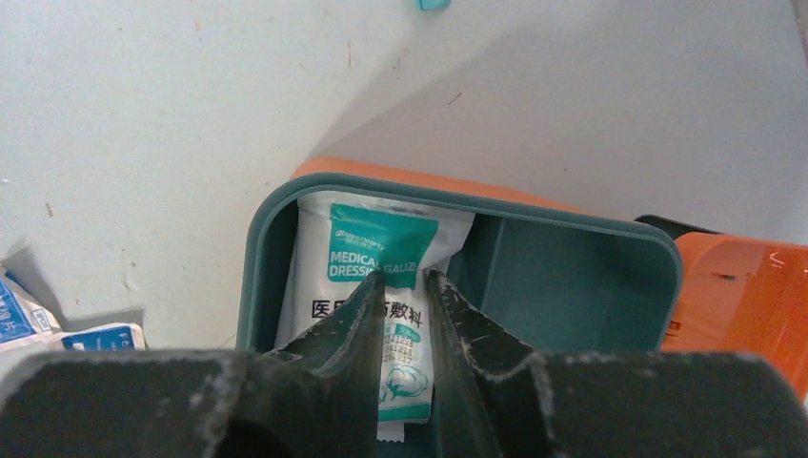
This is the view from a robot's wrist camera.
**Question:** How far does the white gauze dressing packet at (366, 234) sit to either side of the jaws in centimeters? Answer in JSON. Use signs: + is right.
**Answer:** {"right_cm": -1.3}

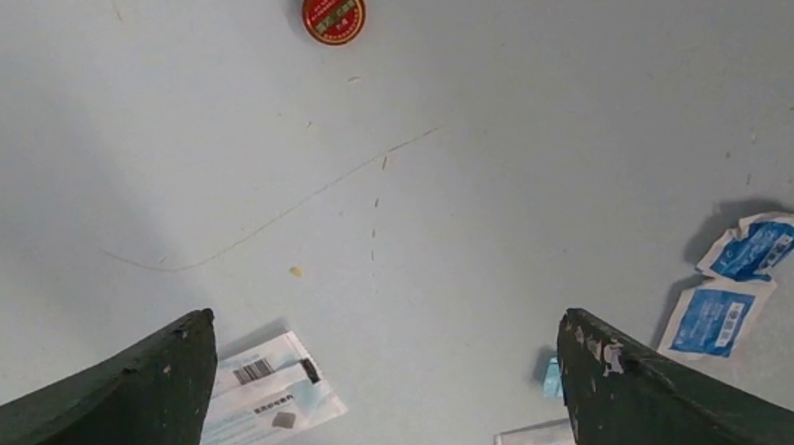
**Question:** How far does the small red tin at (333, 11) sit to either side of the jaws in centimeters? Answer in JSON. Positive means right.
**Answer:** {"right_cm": -2.2}

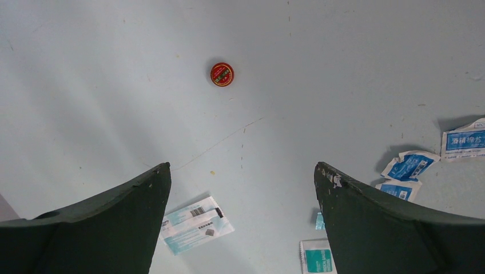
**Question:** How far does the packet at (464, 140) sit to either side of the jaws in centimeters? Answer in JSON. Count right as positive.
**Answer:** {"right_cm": 24.0}

